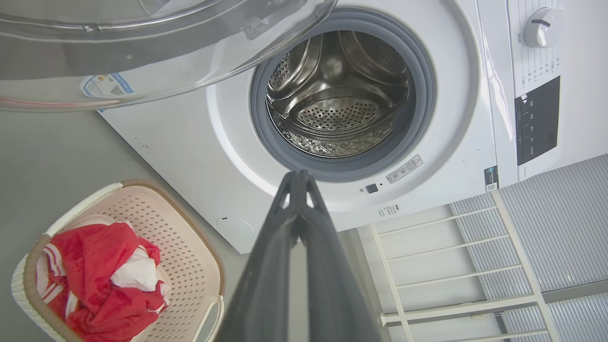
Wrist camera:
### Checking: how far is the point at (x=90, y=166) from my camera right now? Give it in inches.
18.5

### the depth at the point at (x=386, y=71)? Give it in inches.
16.6

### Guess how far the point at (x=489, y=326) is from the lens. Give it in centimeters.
144.5

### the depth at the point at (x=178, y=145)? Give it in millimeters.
520

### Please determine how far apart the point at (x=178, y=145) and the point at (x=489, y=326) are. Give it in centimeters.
209.5

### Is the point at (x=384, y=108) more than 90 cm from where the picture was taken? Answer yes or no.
no

